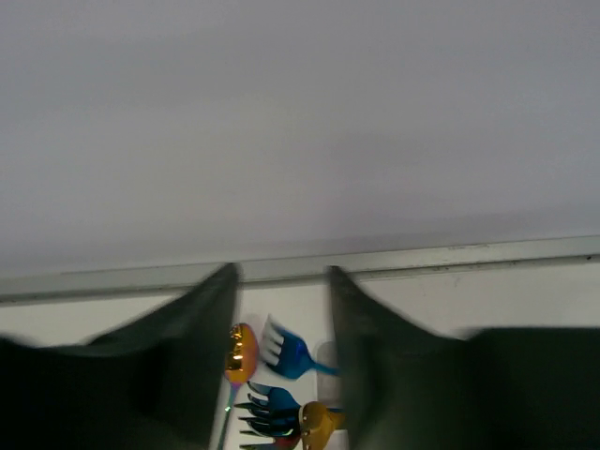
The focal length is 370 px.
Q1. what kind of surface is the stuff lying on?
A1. It's lying on a plain white surface.

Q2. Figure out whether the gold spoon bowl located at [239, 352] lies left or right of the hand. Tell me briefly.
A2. Left!

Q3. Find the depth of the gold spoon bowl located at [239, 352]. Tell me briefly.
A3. That's 31.6 cm.

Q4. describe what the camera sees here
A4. Two dark, blurry gripper fingers reach over a few shiny blue forks and gold-coloured spoons on a white surface, with a plain grey panel filling the upper part of the view.

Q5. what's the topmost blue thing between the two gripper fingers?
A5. a blue metallic fork

